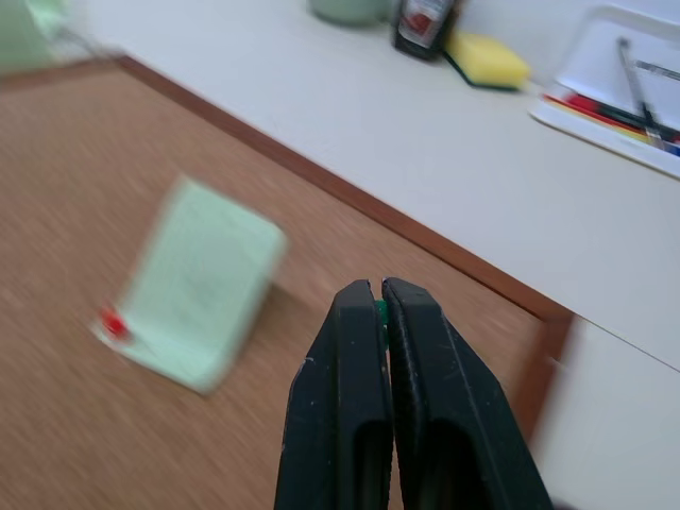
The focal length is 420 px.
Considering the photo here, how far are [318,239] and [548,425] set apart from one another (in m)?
0.14

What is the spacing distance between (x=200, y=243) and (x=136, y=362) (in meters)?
0.05

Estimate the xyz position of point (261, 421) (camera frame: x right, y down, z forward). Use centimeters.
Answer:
(-2.7, 6.1, 15.3)

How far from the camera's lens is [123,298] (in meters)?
0.18

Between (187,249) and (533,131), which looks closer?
(187,249)

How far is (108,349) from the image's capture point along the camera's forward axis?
0.16 metres

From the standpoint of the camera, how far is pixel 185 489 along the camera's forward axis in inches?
5.20

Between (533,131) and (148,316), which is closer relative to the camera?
(148,316)

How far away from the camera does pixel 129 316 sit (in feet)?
0.56

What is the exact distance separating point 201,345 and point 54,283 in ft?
0.23

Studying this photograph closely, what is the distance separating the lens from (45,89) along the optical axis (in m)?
0.28

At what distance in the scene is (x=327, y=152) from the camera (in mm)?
309

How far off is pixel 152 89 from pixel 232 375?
24.5 cm

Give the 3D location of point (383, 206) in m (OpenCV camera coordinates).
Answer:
(0.030, -0.030, 0.260)

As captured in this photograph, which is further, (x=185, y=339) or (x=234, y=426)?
(x=185, y=339)

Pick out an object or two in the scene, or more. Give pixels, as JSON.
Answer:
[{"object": "tiny green pushpin", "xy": [381, 310]}]

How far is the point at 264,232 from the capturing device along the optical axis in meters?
0.18

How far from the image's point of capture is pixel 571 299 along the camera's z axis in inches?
9.82
